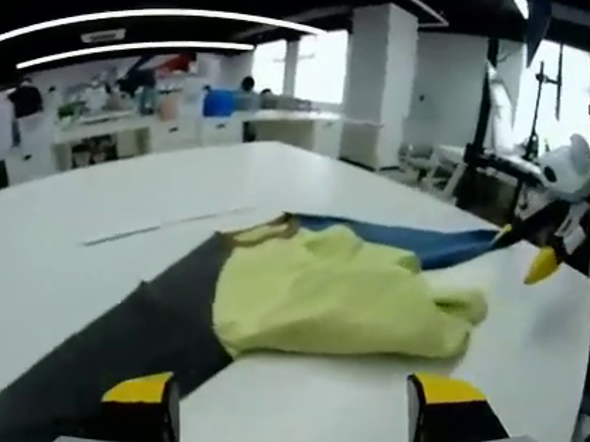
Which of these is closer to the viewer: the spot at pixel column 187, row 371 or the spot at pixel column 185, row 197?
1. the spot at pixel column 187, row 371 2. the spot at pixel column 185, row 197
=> 1. the spot at pixel column 187, row 371
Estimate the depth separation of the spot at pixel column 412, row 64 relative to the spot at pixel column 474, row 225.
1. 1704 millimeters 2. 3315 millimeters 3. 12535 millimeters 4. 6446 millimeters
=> 2. 3315 millimeters
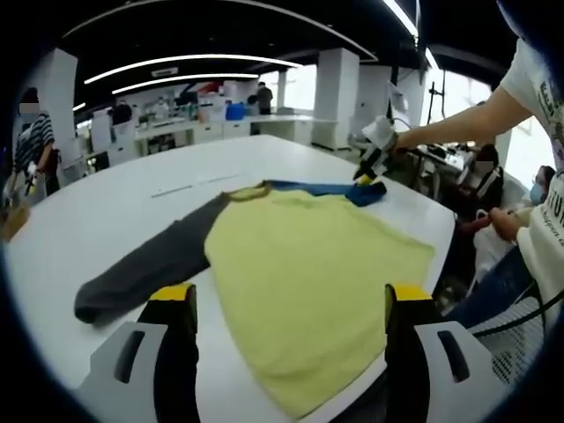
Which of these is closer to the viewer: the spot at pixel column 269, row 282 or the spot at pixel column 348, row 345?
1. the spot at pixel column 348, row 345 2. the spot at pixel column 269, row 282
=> 1. the spot at pixel column 348, row 345
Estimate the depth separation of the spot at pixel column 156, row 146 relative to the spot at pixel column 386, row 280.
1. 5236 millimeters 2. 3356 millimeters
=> 2. 3356 millimeters
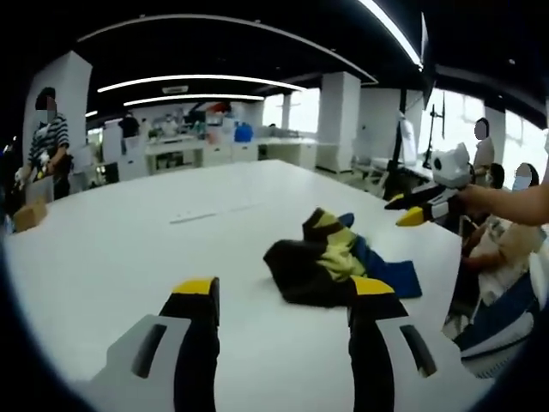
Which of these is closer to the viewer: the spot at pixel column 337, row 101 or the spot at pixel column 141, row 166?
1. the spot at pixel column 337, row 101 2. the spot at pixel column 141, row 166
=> 2. the spot at pixel column 141, row 166
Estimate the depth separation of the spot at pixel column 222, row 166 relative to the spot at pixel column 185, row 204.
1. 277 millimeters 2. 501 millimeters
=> 2. 501 millimeters
